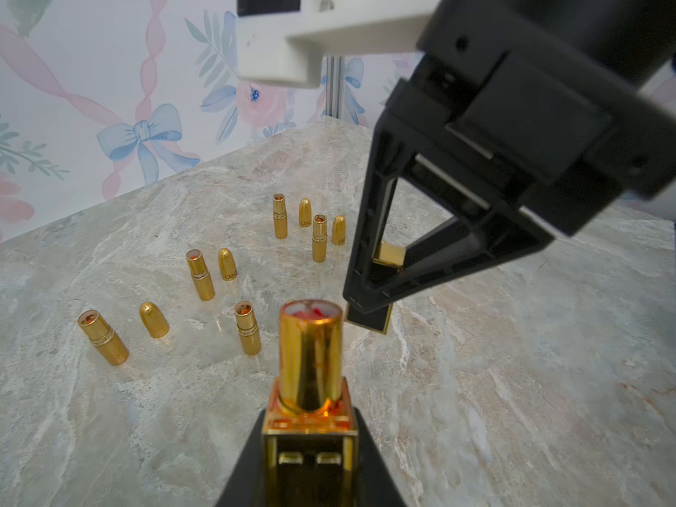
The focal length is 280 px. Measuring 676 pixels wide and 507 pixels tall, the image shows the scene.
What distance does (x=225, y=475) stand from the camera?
0.205m

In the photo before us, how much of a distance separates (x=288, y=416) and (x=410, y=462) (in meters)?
0.202

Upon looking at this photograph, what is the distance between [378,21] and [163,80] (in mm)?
535

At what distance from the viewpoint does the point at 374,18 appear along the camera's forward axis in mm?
91

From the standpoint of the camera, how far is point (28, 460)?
0.196m

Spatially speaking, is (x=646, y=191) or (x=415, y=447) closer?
(x=646, y=191)

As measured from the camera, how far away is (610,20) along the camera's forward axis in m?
0.078

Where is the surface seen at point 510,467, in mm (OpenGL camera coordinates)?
(129, -153, -229)

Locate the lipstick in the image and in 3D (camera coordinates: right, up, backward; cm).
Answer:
(308, 351), at (-0.8, -2.3, -7.0)

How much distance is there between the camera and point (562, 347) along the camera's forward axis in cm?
31.3

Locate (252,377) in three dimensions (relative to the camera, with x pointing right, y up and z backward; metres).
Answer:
(-0.082, -0.109, -0.259)

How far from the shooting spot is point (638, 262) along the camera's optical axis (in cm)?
41.7

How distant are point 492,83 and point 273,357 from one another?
0.264 meters

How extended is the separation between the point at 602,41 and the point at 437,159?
44mm

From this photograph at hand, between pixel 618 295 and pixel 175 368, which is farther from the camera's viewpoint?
pixel 618 295

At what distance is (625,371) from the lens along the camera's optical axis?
29.9 centimetres

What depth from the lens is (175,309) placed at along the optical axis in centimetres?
30.8

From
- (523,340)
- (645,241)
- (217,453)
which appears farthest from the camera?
(645,241)
